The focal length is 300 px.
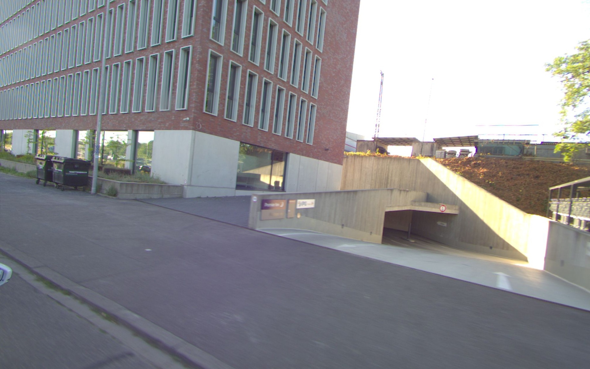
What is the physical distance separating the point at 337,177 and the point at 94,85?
19488 mm

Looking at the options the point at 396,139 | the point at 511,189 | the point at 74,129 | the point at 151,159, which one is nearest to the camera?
the point at 151,159

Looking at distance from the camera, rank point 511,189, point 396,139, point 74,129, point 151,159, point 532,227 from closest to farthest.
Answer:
point 151,159 < point 532,227 < point 74,129 < point 511,189 < point 396,139

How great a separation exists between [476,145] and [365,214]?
104ft

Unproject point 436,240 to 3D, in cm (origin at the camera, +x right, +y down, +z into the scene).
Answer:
(1289, 423, 2790)

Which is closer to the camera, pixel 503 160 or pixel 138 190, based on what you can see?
pixel 138 190

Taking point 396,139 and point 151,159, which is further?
point 396,139

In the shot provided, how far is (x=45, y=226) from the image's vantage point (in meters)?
6.38

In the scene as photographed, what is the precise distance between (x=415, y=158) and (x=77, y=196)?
105 feet

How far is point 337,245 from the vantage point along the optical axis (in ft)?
26.3

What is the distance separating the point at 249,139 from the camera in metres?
17.5

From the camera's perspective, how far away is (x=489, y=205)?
22.4 meters

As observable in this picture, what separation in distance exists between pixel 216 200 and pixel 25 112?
84.3 ft

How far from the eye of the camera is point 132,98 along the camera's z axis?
17.4 metres

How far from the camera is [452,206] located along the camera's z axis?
2528 centimetres

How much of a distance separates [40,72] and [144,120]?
17.1 m

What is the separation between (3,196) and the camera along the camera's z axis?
9.49 meters

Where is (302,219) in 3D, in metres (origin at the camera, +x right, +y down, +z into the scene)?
(0.22, 0.92, 11.05)

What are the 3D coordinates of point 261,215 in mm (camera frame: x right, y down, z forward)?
(-1042, 639, 9063)

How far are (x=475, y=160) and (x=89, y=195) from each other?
34.3 metres

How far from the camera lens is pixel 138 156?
17.8m

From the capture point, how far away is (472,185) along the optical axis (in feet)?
79.8

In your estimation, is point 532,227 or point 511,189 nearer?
point 532,227
